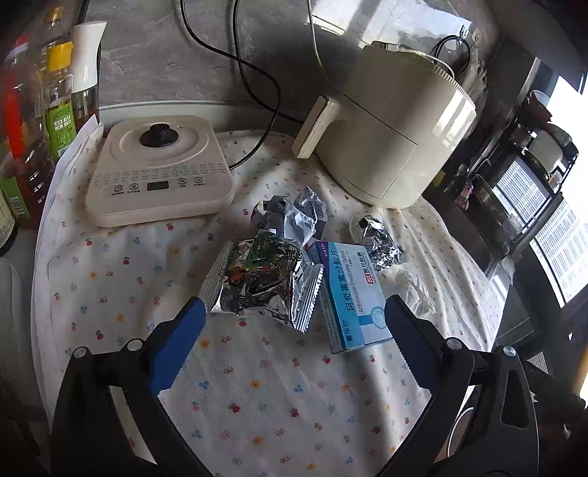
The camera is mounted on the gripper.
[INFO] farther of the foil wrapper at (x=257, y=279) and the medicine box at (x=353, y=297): the medicine box
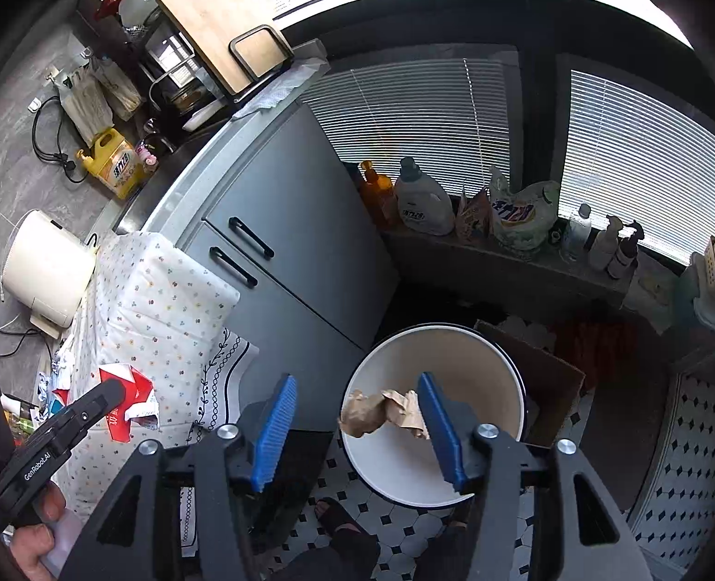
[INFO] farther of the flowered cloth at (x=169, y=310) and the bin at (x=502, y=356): the flowered cloth
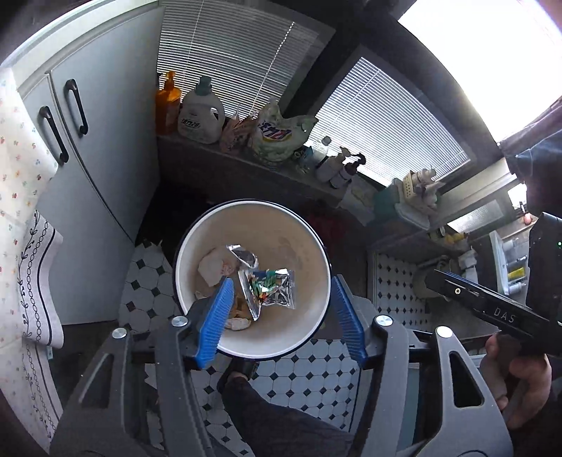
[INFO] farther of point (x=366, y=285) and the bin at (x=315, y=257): point (x=366, y=285)
